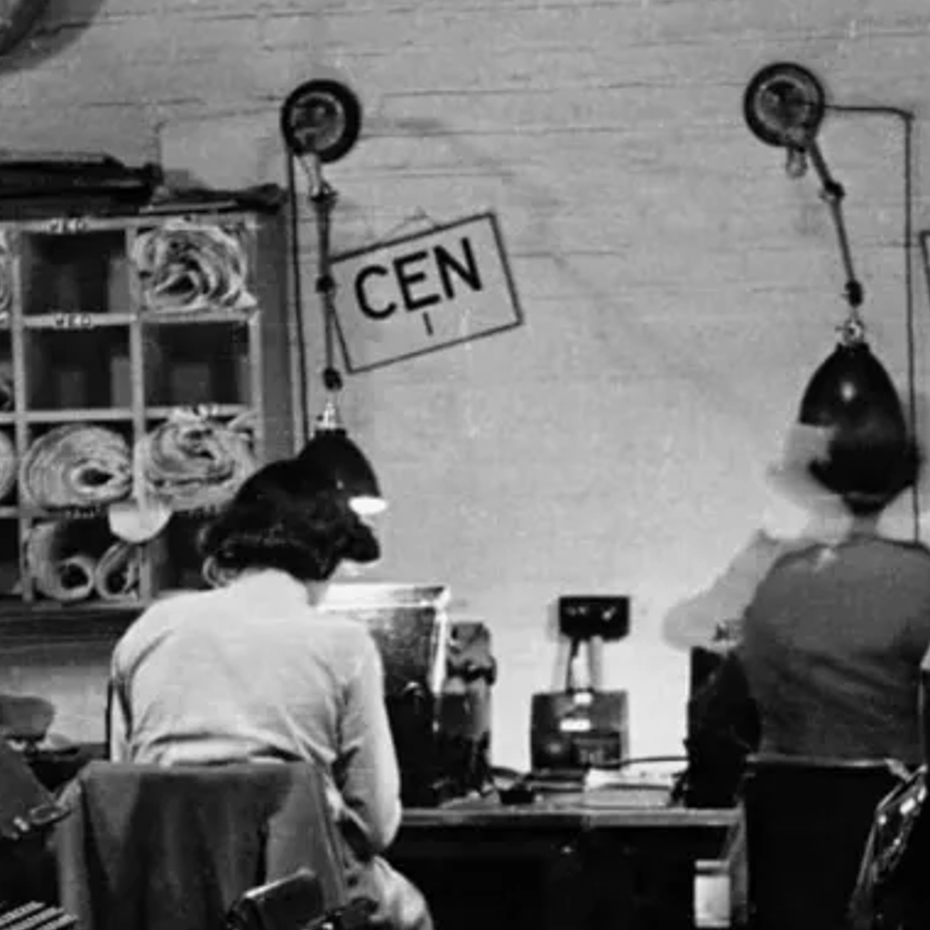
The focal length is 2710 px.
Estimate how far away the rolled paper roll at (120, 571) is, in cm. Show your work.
Edges: (117, 542), (117, 601)
Actual span ≈ 15.9 cm
Span in pixels = 601 − 542 = 59 px
Distance = focal length × actual span / span in pixels = 2710 × 15.9 / 59 = 730.3 cm
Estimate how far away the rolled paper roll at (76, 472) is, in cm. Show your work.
Edges: (21, 467), (133, 467)
Actual span ≈ 30.2 cm
Span in pixels = 133 − 21 = 112 px
Distance = focal length × actual span / span in pixels = 2710 × 30.2 / 112 = 730.7 cm
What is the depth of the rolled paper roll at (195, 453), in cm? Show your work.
Edges: (134, 459), (257, 459)
Actual span ≈ 32.9 cm
Span in pixels = 257 − 134 = 123 px
Distance = focal length × actual span / span in pixels = 2710 × 32.9 / 123 = 724.9 cm
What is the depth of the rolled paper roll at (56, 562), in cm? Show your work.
Edges: (60, 521), (60, 603)
Actual span ≈ 22.1 cm
Span in pixels = 603 − 521 = 82 px
Distance = focal length × actual span / span in pixels = 2710 × 22.1 / 82 = 730.4 cm
